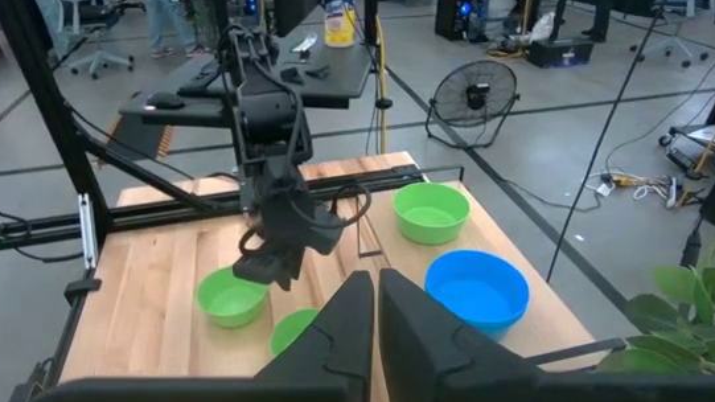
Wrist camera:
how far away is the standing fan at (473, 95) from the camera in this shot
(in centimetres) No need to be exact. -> About 288 cm
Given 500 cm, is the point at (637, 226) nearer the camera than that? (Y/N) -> Y
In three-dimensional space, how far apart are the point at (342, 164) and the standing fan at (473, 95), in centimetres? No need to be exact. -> About 200 cm
